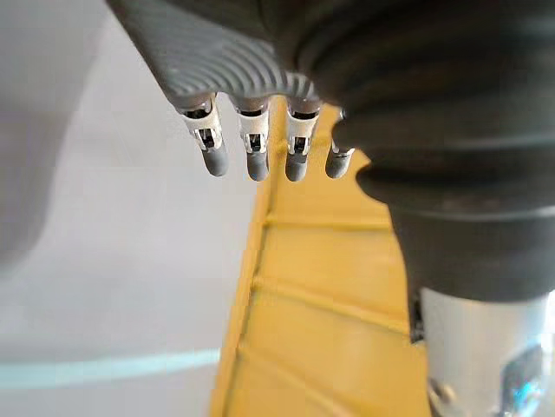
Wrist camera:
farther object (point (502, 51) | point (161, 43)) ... point (161, 43)
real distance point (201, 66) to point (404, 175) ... 6cm
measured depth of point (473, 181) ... 5cm
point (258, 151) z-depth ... 18cm
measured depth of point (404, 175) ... 5cm
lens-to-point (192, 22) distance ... 6cm
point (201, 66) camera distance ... 8cm
